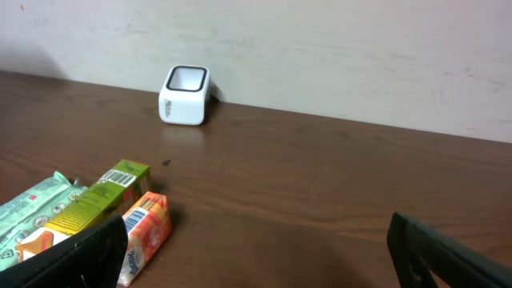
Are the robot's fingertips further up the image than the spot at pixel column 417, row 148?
No.
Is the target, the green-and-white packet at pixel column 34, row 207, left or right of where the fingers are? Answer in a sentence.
In the photo, the green-and-white packet at pixel column 34, row 207 is found to the left of the gripper.
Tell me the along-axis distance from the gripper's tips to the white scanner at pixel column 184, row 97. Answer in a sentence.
To be level with the white scanner at pixel column 184, row 97, the gripper must still advance 40.3 cm.
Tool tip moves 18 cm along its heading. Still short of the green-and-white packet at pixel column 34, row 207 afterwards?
No
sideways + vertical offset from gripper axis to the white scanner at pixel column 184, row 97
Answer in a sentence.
In the gripper frame, pointing the fingers straight at the white scanner at pixel column 184, row 97 calls for a shift of 13.2 cm left and 5.2 cm down.
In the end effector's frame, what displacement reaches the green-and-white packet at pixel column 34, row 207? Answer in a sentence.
Using the gripper's own axes, the move from the fingertips to the green-and-white packet at pixel column 34, row 207 is 22.5 cm left, 9.8 cm down and 13.8 cm forward.
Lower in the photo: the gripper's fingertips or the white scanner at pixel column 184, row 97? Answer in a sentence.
In the photo, the gripper's fingertips appear lower than the white scanner at pixel column 184, row 97.
